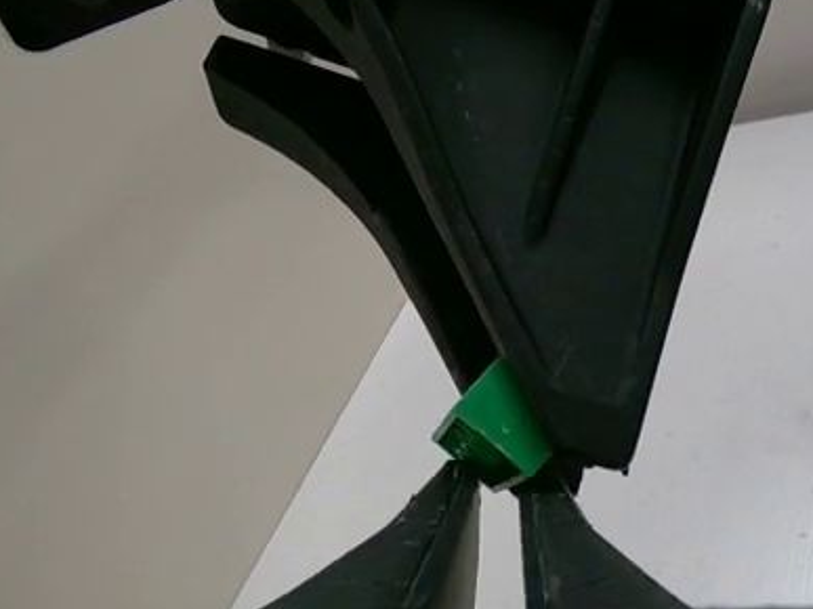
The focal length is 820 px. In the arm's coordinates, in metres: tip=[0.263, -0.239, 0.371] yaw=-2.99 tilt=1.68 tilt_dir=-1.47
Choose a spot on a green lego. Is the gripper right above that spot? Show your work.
Green lego: pixel (494, 429)
Going straight down, the gripper lands: below the picture
Error right in the picture ≈ 0.012 m
Error up in the picture ≈ -0.011 m (as if seen from straight overhead; perspective puts the point's pixel above the landing spot)
Picture right, in the arm's axes = (cos(yaw), sin(yaw)) = (cos(-2.99), sin(-2.99)) = (-0.989, -0.151)
Picture up, in the arm's axes = (-sin(yaw), cos(yaw)) = (0.151, -0.989)
Move = error right × picture right + error up × picture up = 0.012 × (-0.989, -0.151) + (-0.011) × (0.151, -0.989) = (-0.014, 0.009) m
Goal = tip + move = (0.263, -0.239) + (-0.014, 0.009) = (0.249, -0.230) m
Length of the move = √((-0.014)² + 0.009²) = 0.017 m
Lined up (within 0.02 m)? 0.017 < 0.02, so yes
